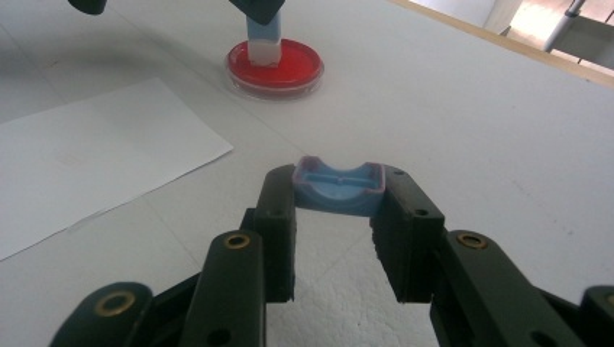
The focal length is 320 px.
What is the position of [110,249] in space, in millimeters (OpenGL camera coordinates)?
(-91, -36, -146)

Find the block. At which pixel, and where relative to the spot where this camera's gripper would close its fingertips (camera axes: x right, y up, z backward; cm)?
[262, 42], offset (-4.1, 10.4, -12.1)

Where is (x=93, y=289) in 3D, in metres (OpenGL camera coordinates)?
(-0.091, -0.050, -0.133)

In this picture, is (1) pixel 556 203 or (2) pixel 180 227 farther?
(1) pixel 556 203

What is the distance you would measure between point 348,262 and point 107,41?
281 millimetres

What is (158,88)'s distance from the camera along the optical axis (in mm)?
235

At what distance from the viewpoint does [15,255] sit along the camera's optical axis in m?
0.14

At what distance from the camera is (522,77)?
303 millimetres

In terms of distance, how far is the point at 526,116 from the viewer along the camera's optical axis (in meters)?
0.26

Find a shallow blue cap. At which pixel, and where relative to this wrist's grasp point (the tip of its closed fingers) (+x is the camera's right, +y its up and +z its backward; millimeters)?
(338, 190), offset (-1, 2, 32)

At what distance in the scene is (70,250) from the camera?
0.14 m

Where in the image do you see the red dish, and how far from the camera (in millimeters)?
[290, 71], 247 millimeters

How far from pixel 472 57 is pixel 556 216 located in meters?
0.20

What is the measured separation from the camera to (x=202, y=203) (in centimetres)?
16.9

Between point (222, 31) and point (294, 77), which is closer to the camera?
point (294, 77)

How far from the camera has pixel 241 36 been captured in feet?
1.00

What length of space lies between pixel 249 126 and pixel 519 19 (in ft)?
8.29

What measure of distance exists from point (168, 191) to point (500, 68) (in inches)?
12.74

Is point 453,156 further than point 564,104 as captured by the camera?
No

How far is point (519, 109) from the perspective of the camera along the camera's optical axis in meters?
0.26
